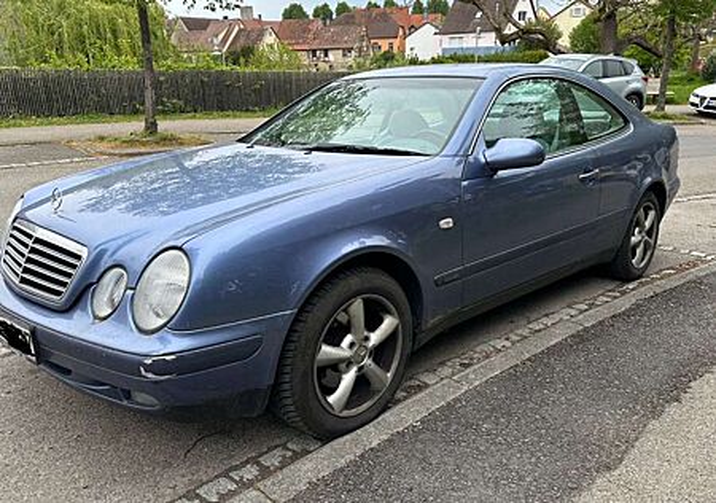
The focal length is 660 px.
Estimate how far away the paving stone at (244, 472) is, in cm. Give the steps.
Endpoints: (233, 479), (259, 467)
True span ≈ 10.9 cm
Span in pixels = sqrt((259 - 233)^2 + (479 - 467)^2) = 29 px
Distance from the camera = focal length * true span / span in pixels = 660 * 10.9 / 29 = 248.1 cm
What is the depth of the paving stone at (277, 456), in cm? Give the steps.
Endpoints: (264, 466), (292, 451)
True span ≈ 12.9 cm
Span in pixels = sqrt((292 - 264)^2 + (466 - 451)^2) = 32 px
Distance from the camera = focal length * true span / span in pixels = 660 * 12.9 / 32 = 266.1 cm
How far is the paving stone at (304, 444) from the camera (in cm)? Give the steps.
Endpoints: (286, 444), (321, 444)
True span ≈ 14.9 cm
Span in pixels = 321 - 286 = 35 px
Distance from the camera = focal length * true span / span in pixels = 660 * 14.9 / 35 = 281.0 cm
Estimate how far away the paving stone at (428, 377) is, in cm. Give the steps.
Endpoints: (415, 376), (441, 378)
True span ≈ 13.5 cm
Span in pixels = sqrt((441 - 415)^2 + (378 - 376)^2) = 26 px
Distance from the camera = focal length * true span / span in pixels = 660 * 13.5 / 26 = 342.7 cm
